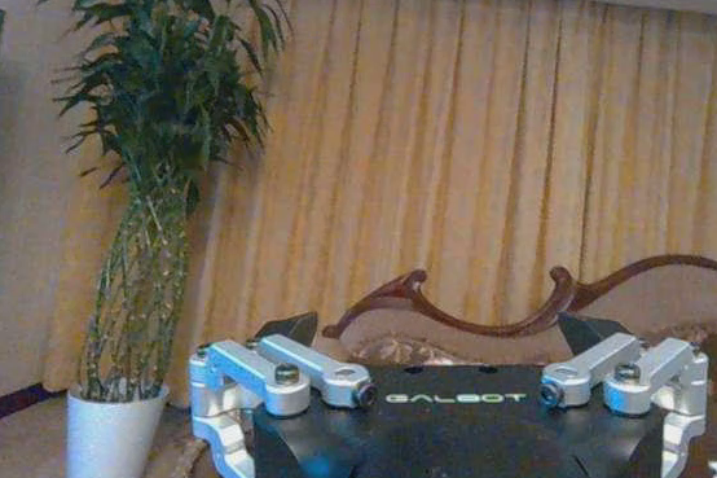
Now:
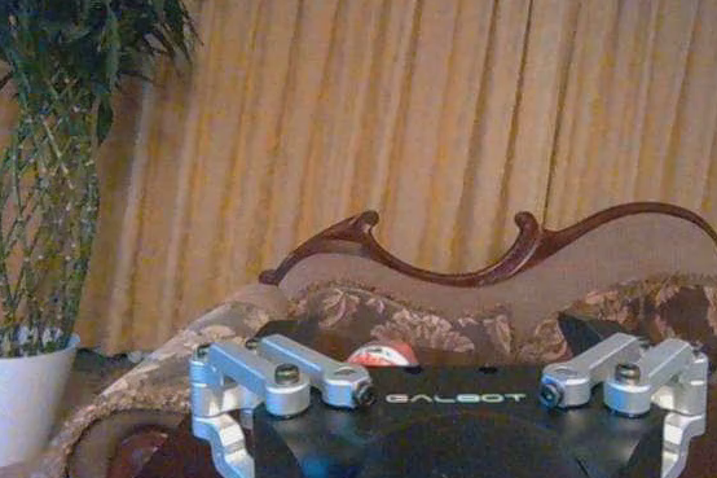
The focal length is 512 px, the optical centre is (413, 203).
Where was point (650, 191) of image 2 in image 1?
[679, 244]
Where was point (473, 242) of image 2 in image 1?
[513, 297]
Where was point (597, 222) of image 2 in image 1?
[627, 274]
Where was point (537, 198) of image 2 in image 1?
[572, 255]
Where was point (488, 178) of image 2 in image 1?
[525, 236]
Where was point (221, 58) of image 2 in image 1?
[285, 140]
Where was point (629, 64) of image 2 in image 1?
[651, 127]
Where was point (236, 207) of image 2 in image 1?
[297, 270]
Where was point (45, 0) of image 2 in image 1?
[156, 106]
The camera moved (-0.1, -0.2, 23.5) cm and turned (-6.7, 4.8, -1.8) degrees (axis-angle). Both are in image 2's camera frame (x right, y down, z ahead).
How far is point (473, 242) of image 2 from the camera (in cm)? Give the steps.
Match in image 1: (513, 297)
Lens distortion: small
Without the rotation = (513, 297) rotated by (6.7, -4.8, 1.8) degrees = (466, 238)
Disparity in x = 466 - 473 = -7 px, too small to triangulate
Estimated depth ≈ 232.3 cm
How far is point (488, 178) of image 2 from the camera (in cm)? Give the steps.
Match in image 1: (525, 236)
Lens distortion: small
Without the rotation = (525, 236) rotated by (6.7, -4.8, 1.8) degrees = (480, 179)
Disparity in x = 480 - 488 = -8 px, too small to triangulate
Estimated depth ≈ 231.3 cm
